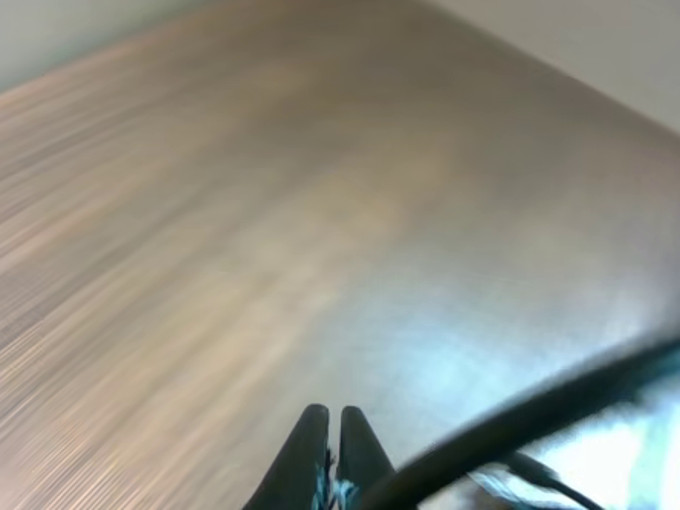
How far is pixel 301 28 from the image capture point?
0.68 metres

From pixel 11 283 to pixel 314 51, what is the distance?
17.99 inches

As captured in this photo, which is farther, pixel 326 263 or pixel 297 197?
pixel 297 197

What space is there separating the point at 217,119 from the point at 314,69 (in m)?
0.16

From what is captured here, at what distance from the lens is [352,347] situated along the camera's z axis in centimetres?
40.4

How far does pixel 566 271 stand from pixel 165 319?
0.39 metres

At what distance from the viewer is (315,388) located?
0.38m

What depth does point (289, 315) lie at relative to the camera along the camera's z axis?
41.0cm

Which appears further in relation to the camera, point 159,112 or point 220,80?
point 220,80

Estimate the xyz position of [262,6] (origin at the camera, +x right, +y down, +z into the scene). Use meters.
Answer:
(-0.110, -0.350, 0.695)

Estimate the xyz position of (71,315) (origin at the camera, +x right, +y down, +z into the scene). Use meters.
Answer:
(-0.204, 0.046, 0.373)

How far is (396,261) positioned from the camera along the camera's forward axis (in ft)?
1.53

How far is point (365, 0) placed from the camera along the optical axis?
76.8 centimetres

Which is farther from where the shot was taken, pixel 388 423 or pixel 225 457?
pixel 388 423

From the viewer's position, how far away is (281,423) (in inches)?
14.02

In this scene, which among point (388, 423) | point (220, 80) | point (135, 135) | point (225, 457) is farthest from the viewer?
point (220, 80)

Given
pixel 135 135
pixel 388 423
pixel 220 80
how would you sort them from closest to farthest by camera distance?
pixel 388 423 → pixel 135 135 → pixel 220 80

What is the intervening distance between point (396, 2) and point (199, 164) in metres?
0.48

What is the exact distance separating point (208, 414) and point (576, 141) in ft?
1.86

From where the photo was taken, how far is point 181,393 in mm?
355

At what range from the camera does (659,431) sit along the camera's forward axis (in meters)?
0.41

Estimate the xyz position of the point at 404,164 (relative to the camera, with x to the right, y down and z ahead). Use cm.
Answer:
(7.1, -10.1, 55.3)

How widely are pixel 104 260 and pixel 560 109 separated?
0.61m
